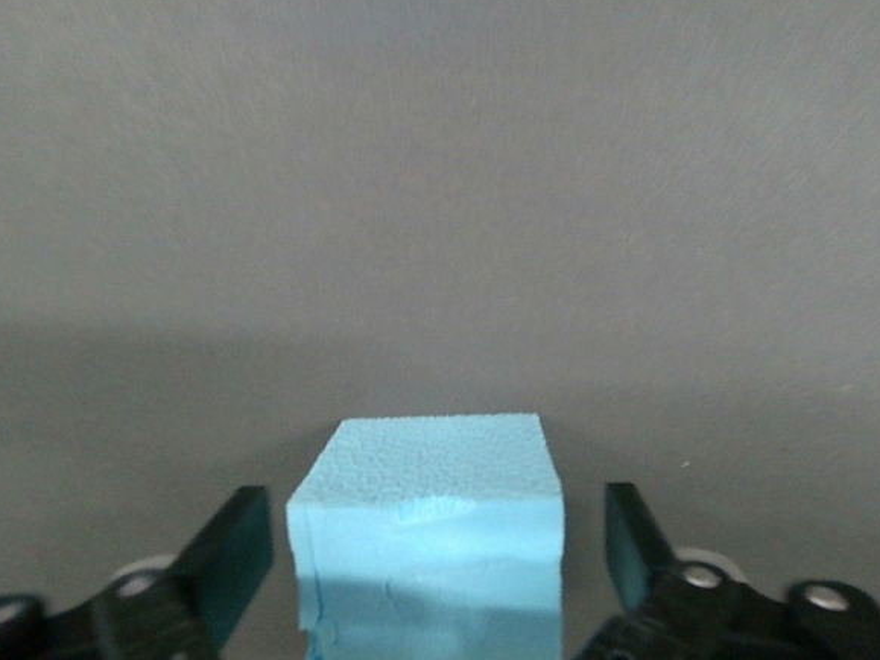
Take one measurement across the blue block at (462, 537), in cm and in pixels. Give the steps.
Physical size ≈ 5.6 cm
Opposite edges: (289, 537), (563, 537)
Size in the image = 563 − 289 = 274 px
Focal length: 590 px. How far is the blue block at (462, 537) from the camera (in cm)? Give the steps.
Distance = focal length × physical size / size in the image = 590 × 5.6 / 274 = 12.1 cm
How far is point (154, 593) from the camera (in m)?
0.10
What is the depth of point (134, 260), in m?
0.16
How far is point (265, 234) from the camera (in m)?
0.16
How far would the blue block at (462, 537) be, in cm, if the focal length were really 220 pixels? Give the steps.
Distance = focal length × physical size / size in the image = 220 × 5.6 / 274 = 4.5 cm
